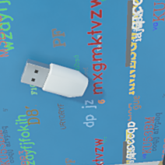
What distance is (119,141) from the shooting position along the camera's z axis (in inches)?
7.88

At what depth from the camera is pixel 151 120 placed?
19.3 cm

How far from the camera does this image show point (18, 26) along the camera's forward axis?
0.495 feet

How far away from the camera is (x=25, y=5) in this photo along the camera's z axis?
145 mm

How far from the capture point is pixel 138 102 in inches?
7.26

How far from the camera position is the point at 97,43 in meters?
0.161
